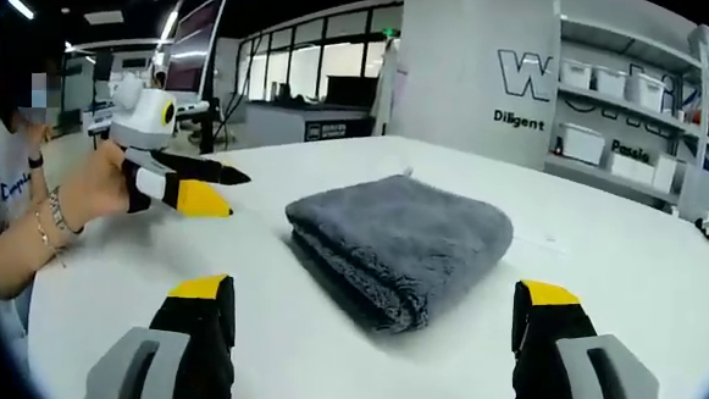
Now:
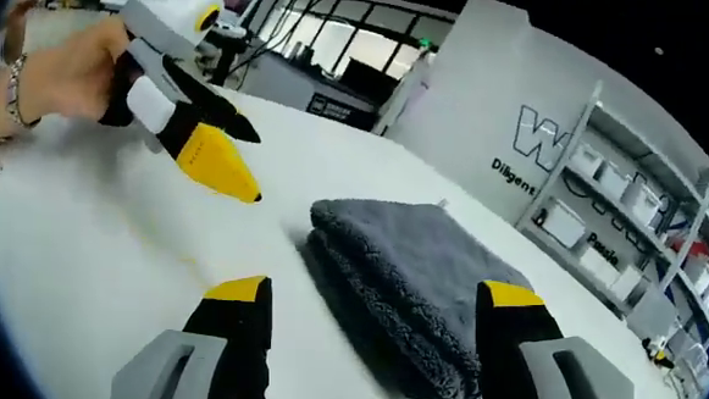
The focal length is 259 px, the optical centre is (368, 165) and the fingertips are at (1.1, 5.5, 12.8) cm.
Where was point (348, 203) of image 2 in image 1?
[311, 197]
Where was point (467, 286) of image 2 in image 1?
[411, 226]
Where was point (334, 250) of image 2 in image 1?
[303, 232]
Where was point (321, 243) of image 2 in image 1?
[296, 231]
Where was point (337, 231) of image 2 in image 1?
[301, 218]
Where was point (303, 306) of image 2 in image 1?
[289, 283]
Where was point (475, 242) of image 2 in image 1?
[434, 190]
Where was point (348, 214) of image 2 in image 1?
[309, 204]
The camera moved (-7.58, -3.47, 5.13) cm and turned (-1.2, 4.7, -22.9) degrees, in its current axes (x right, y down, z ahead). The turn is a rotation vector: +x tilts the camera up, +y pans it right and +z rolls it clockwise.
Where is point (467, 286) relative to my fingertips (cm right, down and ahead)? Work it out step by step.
Same point in image 1: (411, 226)
Lens distortion: too large to triangulate
Estimated depth ≈ 17.0 cm
Right of the camera ≈ 7.5 cm
Down from the camera ≈ 9.1 cm
From the fingertips = (right, down, depth) - fingertips = (7.5, 9.1, 17.0) - (1.1, 5.5, 12.8) = (6.4, 3.6, 4.2) cm
If I closed now, would that point be between the fingertips? no
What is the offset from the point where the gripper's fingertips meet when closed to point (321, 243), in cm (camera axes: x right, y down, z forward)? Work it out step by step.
Same point in image 1: (296, 231)
Lens distortion: small
Without the rotation = (296, 231) rotated by (1.2, -4.7, 22.9) degrees = (254, 189)
Disparity in x = 254 - 321 = -67 px
Pixels from centre = 254 - 368 = -114 px
Depth = (focal length · move right - pixels from centre · move ahead) / disparity = (259 · (-7.58) - (-114) · 5.13) / (-67) = (-1963.22 - (-584.82)) / (-67) = -1378.4 / (-67) = 20.6 cm
Right of the camera ≈ -3.9 cm
Down from the camera ≈ 6.5 cm
From the fingertips = (right, down, depth) - fingertips = (-3.9, 6.5, 20.6) - (1.1, 5.5, 12.8) = (-5.0, 1.0, 7.8) cm
If I closed now, would that point be between the fingertips? no
